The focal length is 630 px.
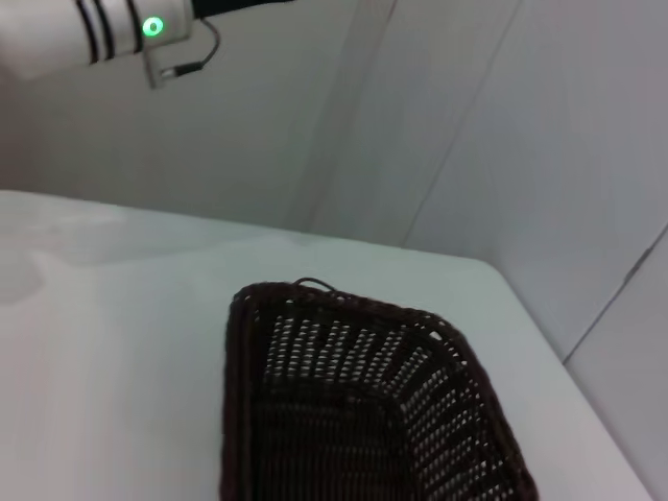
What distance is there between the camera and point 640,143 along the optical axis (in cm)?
66.5

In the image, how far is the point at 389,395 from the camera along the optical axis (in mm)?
554

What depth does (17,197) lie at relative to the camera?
1.989 ft

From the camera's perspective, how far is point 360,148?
1.302 meters

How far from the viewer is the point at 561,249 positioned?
0.763 m

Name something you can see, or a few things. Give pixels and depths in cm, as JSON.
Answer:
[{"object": "green light", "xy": [153, 21], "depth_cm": 47.5}]

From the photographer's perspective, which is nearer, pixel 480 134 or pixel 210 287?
pixel 210 287

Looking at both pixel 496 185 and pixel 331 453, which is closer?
pixel 331 453

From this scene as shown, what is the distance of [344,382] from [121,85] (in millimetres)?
1086

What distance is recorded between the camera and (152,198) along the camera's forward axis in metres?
1.600

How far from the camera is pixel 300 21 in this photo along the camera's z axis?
4.382ft

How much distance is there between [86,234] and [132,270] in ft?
0.204

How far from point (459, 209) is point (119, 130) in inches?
34.80

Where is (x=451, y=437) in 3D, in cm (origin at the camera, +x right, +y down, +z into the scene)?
(8.5, 14.3, 48.9)

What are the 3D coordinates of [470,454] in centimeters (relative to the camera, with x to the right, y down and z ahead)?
(9.5, 14.9, 46.7)

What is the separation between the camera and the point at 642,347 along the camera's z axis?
2.144ft

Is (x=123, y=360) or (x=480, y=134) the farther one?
(x=480, y=134)

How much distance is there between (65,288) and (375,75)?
0.864 meters
